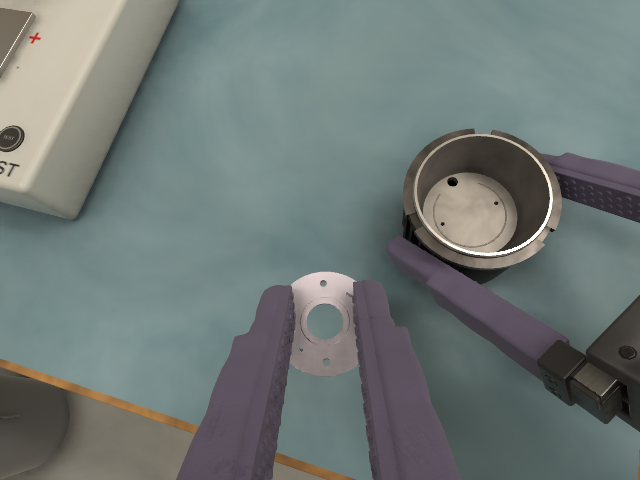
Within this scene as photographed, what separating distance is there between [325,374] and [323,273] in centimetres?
4.0

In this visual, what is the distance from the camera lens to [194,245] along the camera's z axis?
27.6 centimetres

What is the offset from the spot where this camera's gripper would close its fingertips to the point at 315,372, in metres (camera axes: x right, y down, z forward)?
(-0.003, 0.025, -0.008)

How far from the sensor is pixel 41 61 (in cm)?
27.5

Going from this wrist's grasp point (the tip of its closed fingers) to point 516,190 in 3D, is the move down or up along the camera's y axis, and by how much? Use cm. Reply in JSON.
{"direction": "up", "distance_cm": 5.0}

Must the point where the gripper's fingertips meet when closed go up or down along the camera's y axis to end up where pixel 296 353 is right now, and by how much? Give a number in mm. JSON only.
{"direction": "down", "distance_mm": 19}

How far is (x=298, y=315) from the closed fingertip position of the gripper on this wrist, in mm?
11

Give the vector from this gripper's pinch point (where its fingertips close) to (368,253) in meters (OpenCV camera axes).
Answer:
(0.028, -0.016, 0.095)

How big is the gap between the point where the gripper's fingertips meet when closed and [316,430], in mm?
104

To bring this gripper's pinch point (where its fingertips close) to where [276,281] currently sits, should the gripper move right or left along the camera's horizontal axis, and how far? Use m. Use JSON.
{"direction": "left", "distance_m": 0.028}

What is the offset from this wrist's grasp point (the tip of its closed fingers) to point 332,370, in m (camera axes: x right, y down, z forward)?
(0.003, 0.024, -0.008)

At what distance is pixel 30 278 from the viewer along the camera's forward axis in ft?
0.93

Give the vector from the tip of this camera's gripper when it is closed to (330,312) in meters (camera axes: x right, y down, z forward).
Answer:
(0.005, 0.018, 0.086)

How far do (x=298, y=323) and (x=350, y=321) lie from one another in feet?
0.07

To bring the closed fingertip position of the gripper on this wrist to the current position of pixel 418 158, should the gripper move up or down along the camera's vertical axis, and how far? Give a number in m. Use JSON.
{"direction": "up", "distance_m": 0.066}

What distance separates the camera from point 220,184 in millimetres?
288

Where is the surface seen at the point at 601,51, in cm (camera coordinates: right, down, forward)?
(18.9, -12.6, 28.7)

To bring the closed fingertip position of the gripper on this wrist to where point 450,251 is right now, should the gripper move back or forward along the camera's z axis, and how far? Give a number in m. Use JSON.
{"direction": "forward", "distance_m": 0.034}

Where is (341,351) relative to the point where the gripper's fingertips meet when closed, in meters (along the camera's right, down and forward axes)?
(0.007, 0.018, -0.005)

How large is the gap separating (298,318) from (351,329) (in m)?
0.02
